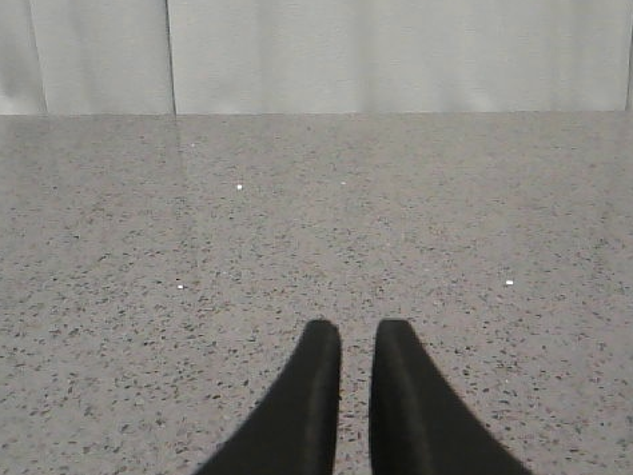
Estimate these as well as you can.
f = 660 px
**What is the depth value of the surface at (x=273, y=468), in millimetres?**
73

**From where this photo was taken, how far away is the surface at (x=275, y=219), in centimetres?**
41.0

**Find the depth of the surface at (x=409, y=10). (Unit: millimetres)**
603

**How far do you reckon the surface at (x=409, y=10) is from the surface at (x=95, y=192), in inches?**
13.1

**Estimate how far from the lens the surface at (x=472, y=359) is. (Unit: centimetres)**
27.7

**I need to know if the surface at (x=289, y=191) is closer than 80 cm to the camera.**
Yes

